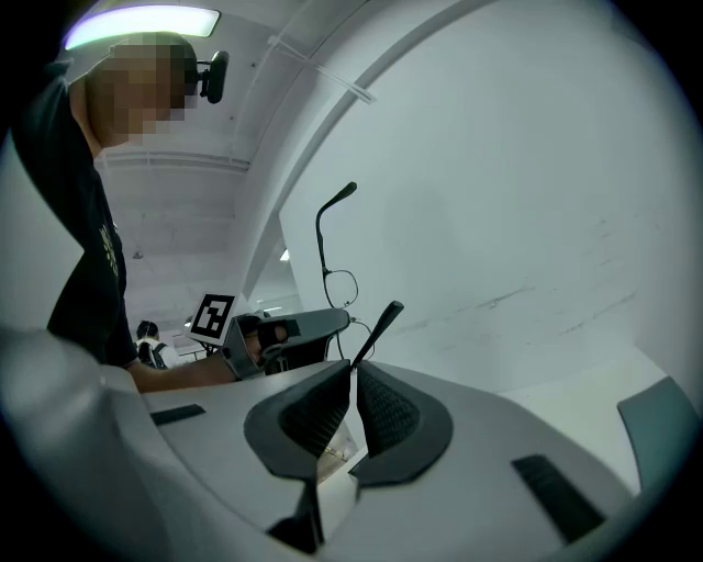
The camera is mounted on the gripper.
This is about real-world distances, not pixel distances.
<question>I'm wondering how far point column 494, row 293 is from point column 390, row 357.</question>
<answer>~45.5cm.</answer>
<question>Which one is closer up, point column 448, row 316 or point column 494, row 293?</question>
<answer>Point column 494, row 293.</answer>
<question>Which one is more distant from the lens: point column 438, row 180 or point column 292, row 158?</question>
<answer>Point column 292, row 158.</answer>
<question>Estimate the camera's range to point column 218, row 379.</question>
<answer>~13.3cm.</answer>
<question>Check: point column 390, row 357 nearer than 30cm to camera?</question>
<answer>Nope.</answer>
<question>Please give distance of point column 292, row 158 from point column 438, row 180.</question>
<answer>~96.6cm.</answer>
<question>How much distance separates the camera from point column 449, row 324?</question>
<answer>~47.1cm.</answer>
